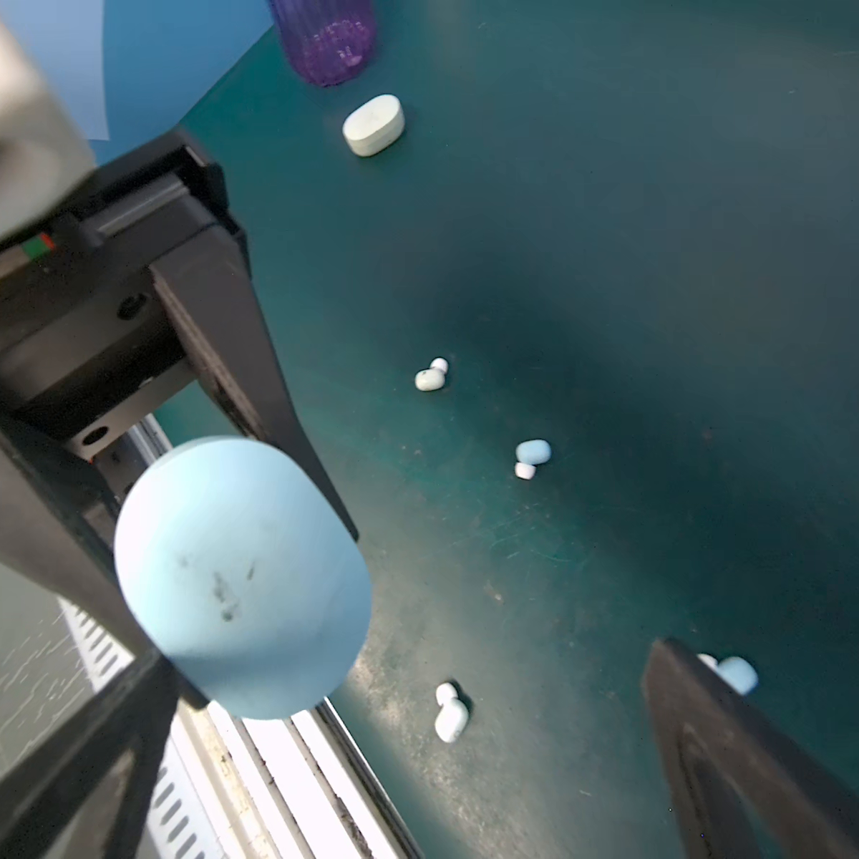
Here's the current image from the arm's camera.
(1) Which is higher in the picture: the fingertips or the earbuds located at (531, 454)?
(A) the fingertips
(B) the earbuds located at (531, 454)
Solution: B
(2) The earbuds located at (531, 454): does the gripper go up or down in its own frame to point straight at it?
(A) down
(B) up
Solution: A
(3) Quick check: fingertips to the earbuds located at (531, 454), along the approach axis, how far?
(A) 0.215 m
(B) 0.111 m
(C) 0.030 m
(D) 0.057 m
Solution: A
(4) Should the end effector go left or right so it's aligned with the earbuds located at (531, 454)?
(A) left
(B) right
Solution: B
